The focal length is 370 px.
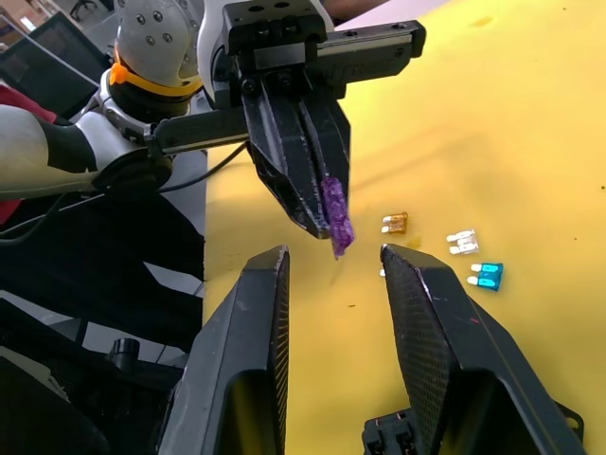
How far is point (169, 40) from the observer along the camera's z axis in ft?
0.75

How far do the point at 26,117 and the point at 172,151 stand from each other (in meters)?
0.18

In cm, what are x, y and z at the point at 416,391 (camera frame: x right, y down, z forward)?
(2.4, 3.5, 7.6)

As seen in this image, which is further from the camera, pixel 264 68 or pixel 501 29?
pixel 501 29

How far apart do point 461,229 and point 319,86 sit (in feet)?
0.55

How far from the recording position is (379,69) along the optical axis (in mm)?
166

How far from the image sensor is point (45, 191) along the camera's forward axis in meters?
0.29

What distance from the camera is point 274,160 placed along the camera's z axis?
0.12 meters

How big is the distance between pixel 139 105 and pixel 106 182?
78mm

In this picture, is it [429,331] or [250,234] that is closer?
[429,331]

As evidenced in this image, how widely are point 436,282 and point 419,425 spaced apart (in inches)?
1.15

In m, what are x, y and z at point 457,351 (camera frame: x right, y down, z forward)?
(0.026, 0.021, 0.060)

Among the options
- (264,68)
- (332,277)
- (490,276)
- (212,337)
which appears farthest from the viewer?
(332,277)

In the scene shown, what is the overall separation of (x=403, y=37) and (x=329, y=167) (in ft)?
0.27

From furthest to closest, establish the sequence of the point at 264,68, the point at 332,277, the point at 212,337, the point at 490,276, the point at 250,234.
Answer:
the point at 250,234 > the point at 332,277 > the point at 490,276 > the point at 264,68 > the point at 212,337

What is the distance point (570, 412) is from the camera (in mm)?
170

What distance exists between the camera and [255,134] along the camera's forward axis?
0.13 metres

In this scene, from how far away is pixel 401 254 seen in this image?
3.57 inches

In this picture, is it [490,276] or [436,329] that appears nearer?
[436,329]

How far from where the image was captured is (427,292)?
7.0 cm

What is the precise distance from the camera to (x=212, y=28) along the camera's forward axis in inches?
6.40

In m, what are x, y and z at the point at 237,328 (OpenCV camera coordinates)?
(-0.011, 0.018, 0.064)
